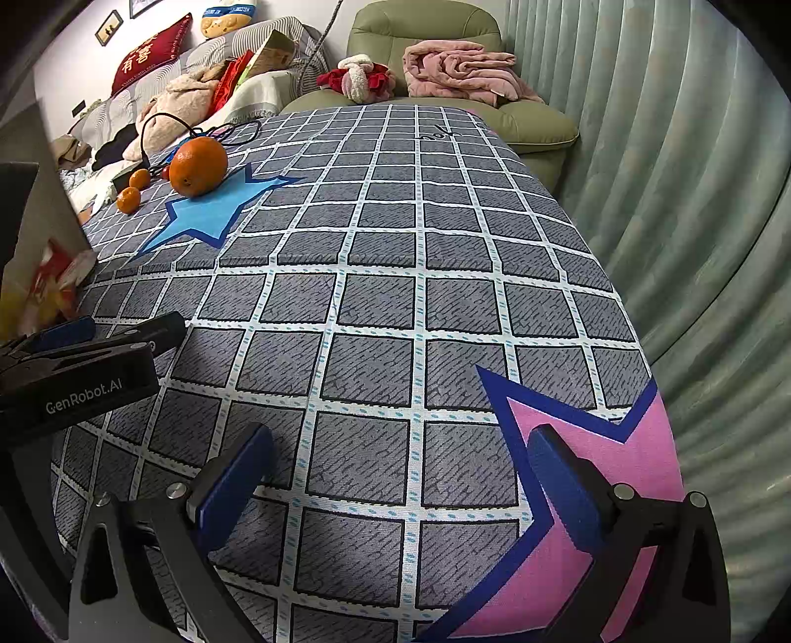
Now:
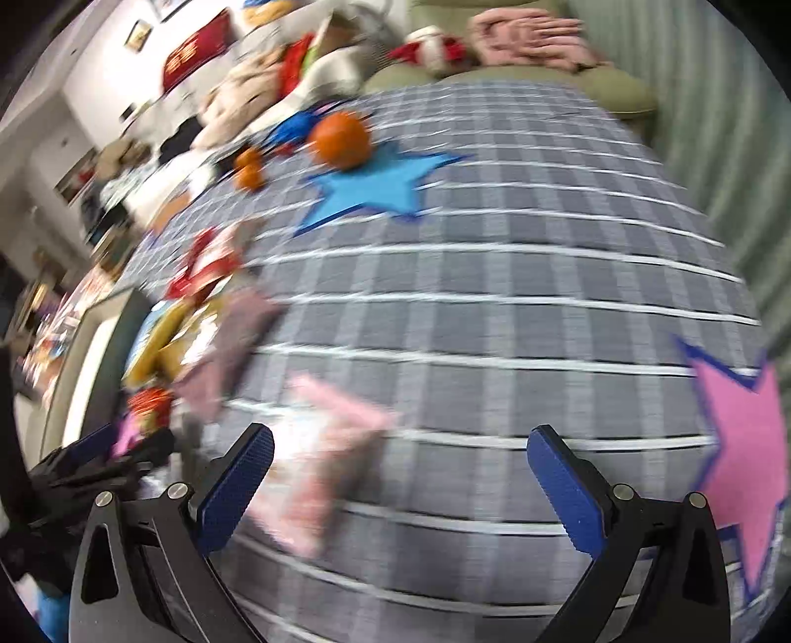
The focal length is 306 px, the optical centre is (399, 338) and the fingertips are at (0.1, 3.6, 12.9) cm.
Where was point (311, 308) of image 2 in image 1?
[112, 329]
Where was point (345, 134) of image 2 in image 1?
[191, 159]
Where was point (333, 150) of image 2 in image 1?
[180, 177]
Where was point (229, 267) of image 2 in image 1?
[77, 289]
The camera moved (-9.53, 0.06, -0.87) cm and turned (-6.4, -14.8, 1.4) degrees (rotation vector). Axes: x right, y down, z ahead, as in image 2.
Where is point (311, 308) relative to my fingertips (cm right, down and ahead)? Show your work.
Match in image 1: (112, 329)
Lens distortion: too large to triangulate
Depth by eye: about 19.1 cm
Right of the camera: about -5.7 cm
Down from the camera: about -1.9 cm
Offset = (right, down, depth) - fingertips = (-5.7, -1.9, 19.1) - (0.1, 3.6, 12.9) = (-5.8, -5.5, 6.2) cm
Between the fingers? no
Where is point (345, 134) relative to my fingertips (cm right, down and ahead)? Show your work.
Match in image 1: (191, 159)
Lens distortion: too large to triangulate
Depth by eye: about 22.6 cm
Right of the camera: about -4.8 cm
Down from the camera: about -18.2 cm
Offset = (right, down, depth) - fingertips = (-4.8, -18.2, 22.6) - (0.1, 3.6, 12.9) = (-4.9, -21.8, 9.7) cm
Between the fingers? no
